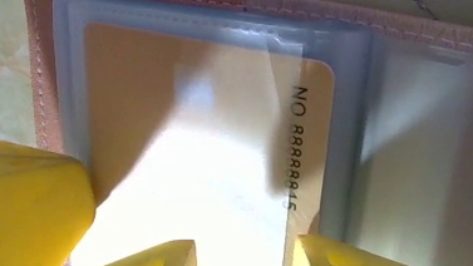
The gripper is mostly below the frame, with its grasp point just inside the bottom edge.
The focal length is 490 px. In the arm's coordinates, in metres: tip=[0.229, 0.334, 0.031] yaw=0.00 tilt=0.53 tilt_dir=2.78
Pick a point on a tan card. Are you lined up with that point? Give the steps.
Tan card: pixel (211, 132)
Where the gripper would land: (259, 247)
Offset right in the image ≈ -0.010 m
Offset up in the image ≈ 0.023 m
Image right, in the arm's axes = (cos(yaw), sin(yaw)) = (cos(0.00), sin(0.00)) = (1.000, 0.000)
Image up, in the arm's axes = (-sin(yaw), cos(yaw)) = (0.000, 1.000)
Move = offset right × image right + offset up × image up = -0.010 × (1.000, 0.000) + 0.023 × (0.000, 1.000) = (-0.010, 0.023) m
Target = tip + move = (0.229, 0.334) + (-0.010, 0.023) = (0.219, 0.357) m
Length of the move = √((-0.010)² + 0.023²) = 0.025 m
Lined up (within 0.02 m)? 0.025 ≥ 0.02, so no
